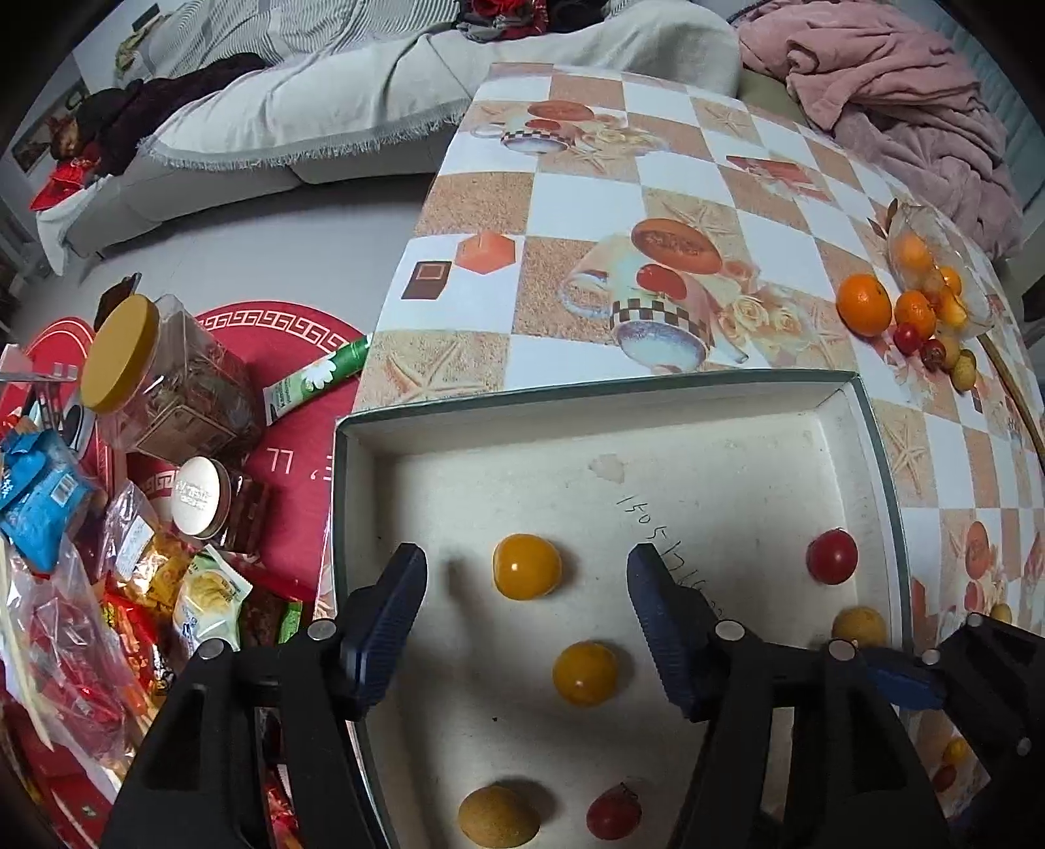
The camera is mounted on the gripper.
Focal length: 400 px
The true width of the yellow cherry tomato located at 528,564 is 21 mm.
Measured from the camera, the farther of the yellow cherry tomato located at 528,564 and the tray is the tray.
